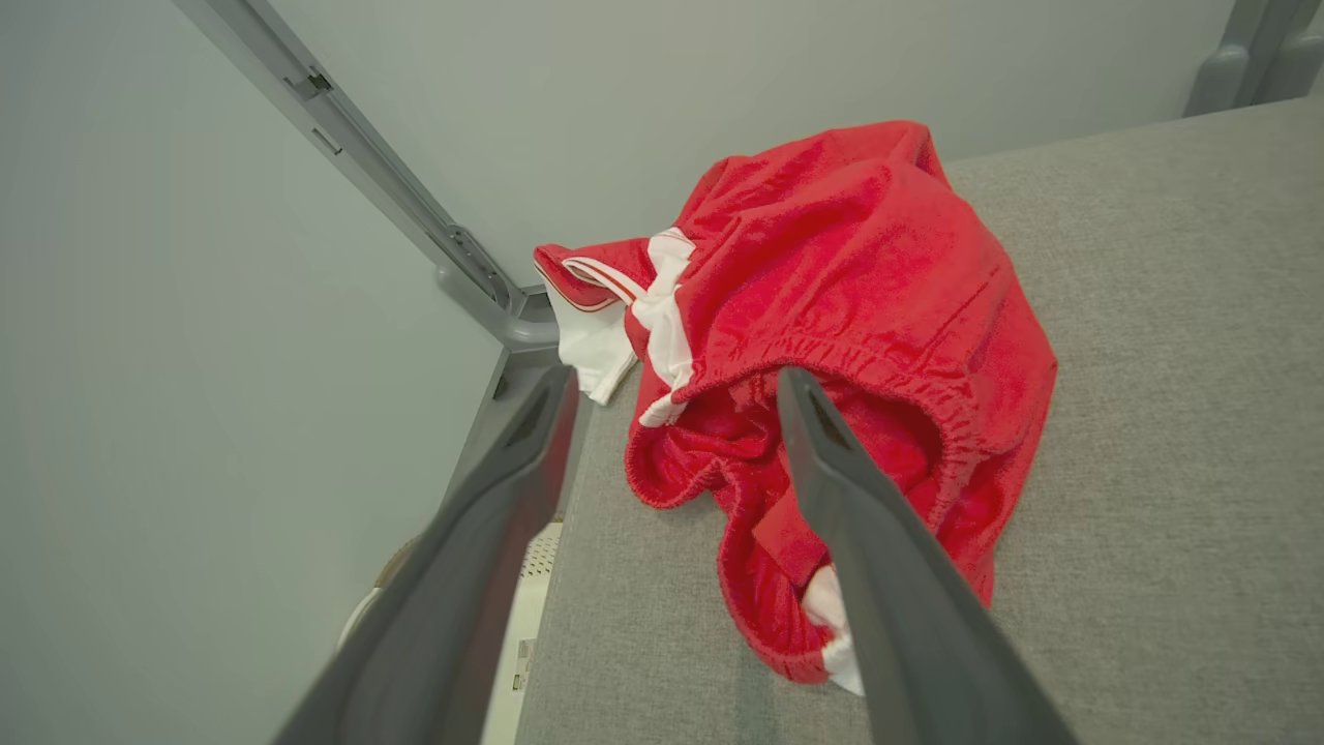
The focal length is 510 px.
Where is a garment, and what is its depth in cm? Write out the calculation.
Pixel: (860, 269)
Edges: (643, 502), (1025, 297)
Size in the image = sqrt((1025 - 643)^2 + (502 - 297)^2) = 434 px
Actual size ≈ 18.2 cm
Depth = focal length * actual size / size in the image = 510 * 18.2 / 434 = 21.4 cm
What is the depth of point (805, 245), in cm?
22.0
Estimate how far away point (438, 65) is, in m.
0.60
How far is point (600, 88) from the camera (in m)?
0.60
